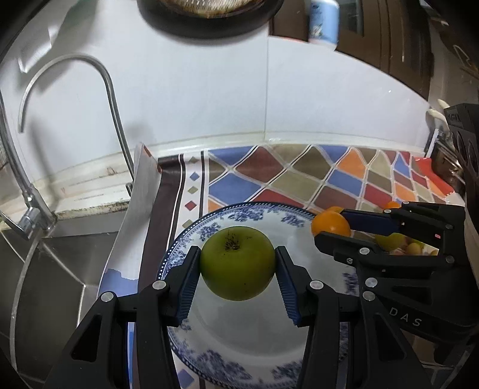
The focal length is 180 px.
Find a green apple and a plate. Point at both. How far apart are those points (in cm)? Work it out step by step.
Green apple: pixel (238, 263), depth ≈ 9.6 cm
Plate: pixel (254, 335), depth ≈ 13.1 cm
Difference in the image plane ≈ 8.5 cm
Depth difference = 13.1 - 9.6 = 3.5 cm
Distance = √(difference in the image plane² + depth difference²) = √(8.5² + 3.5²) = 9.2 cm
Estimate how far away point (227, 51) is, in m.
0.218
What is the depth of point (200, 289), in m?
0.165
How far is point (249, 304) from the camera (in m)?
0.156
